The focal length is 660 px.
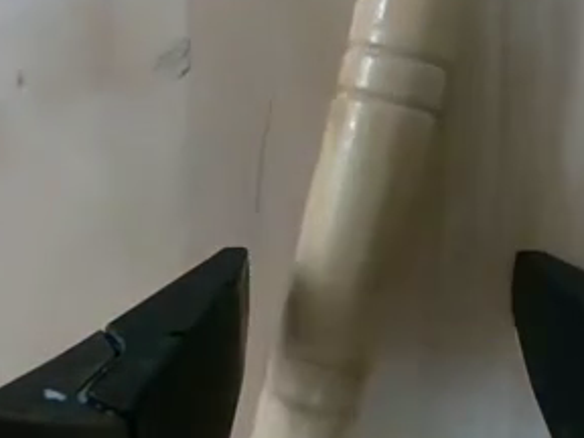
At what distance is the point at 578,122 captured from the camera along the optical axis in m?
0.105

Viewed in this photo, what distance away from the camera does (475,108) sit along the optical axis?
109 mm

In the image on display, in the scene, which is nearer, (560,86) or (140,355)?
(140,355)

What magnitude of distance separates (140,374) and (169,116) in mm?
67

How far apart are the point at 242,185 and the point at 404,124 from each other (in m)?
0.035

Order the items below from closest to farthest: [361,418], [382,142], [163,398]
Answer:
[163,398]
[382,142]
[361,418]

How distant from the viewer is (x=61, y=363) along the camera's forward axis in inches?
2.79

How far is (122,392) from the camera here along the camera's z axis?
0.065 meters

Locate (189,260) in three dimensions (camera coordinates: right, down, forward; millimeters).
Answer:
(-19, 8, 128)

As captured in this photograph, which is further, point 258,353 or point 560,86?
point 258,353

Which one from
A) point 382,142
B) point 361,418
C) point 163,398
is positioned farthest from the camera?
point 361,418

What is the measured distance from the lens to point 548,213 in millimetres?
108

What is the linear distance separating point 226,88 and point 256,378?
0.055 metres

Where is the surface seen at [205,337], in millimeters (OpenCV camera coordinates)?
(-10, 14, 82)

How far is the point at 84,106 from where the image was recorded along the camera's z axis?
12.9 cm

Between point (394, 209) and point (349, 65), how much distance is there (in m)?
0.024

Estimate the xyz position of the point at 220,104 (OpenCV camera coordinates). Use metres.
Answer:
(-0.013, -0.021, 0.121)

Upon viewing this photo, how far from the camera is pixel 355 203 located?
0.337 ft

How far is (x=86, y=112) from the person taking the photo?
12.9cm

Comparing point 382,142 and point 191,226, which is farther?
point 191,226

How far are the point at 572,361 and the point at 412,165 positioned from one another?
0.037 meters

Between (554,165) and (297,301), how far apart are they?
1.90 inches

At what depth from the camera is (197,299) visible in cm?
8.7
